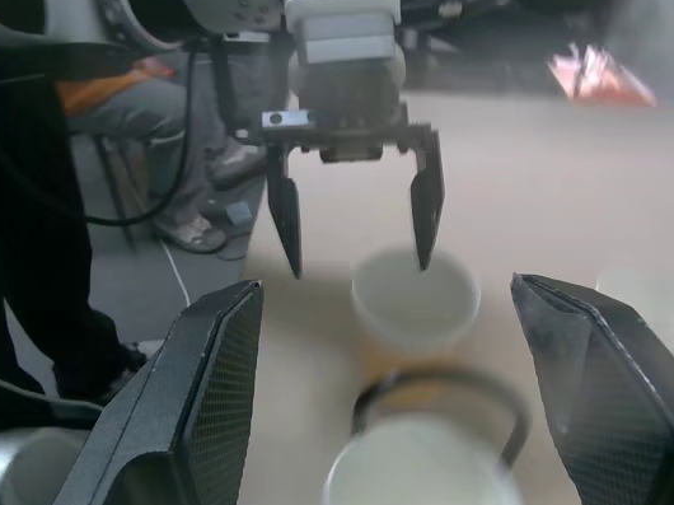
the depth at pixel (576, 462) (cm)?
Somewhere near 8 centimeters.

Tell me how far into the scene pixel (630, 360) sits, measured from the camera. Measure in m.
About 0.07 meters from the camera.

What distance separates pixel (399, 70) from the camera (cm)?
Maybe 24 centimeters.

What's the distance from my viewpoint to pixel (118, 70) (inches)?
Around 14 inches.

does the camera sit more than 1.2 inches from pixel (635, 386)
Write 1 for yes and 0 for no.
1

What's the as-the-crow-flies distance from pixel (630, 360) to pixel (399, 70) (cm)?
About 20 centimeters.

